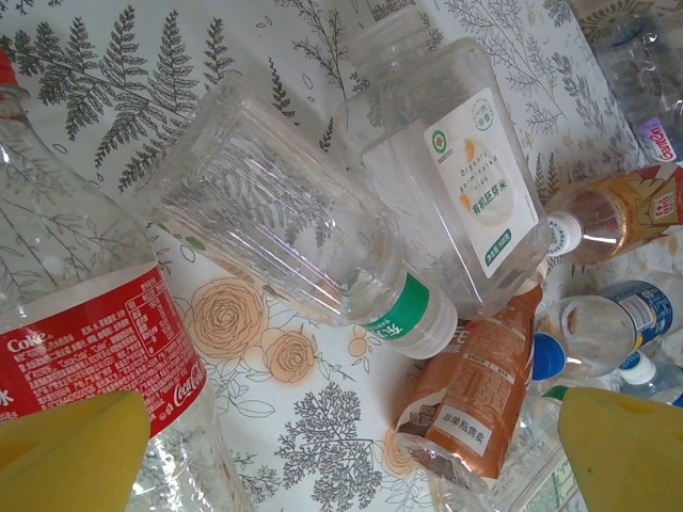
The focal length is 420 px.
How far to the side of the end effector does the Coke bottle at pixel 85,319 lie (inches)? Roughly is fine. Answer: To line the gripper up with the Coke bottle at pixel 85,319, it needs to move 3 inches to the left.
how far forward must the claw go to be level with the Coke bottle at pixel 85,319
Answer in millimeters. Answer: For the fingertips to be even with the Coke bottle at pixel 85,319, the arm must advance 24 millimeters.
